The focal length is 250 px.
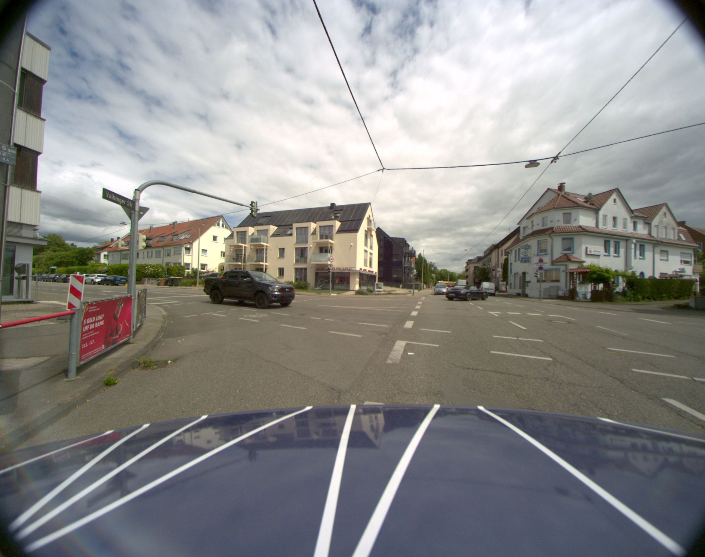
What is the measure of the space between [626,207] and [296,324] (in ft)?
135

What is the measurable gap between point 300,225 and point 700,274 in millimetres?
60445

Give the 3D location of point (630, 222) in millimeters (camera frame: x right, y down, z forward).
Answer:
(32784, -6982, 29355)

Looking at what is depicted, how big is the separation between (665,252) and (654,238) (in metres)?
3.64

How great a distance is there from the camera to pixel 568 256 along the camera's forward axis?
86.7ft

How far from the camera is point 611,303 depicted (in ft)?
71.0

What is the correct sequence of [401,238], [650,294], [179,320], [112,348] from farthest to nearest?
[401,238], [650,294], [179,320], [112,348]

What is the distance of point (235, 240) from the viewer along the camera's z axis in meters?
37.4

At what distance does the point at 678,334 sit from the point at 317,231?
30319mm

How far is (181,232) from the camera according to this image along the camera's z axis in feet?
163

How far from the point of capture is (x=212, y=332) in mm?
7279

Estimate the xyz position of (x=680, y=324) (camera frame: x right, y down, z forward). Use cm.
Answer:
(1349, 180, 1023)

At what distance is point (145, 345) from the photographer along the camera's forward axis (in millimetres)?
5753

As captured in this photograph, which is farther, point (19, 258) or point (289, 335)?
point (19, 258)

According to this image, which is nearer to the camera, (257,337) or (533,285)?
(257,337)

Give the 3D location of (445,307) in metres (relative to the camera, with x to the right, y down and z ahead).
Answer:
(5.36, 1.55, 14.46)

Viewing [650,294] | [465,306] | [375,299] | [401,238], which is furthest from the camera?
[401,238]

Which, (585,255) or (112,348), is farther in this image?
(585,255)

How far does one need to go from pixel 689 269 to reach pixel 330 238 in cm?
4802

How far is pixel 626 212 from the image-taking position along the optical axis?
29.2m

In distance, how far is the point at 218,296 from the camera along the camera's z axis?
12745 millimetres

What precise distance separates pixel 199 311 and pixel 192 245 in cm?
4179

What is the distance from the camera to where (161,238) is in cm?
5211
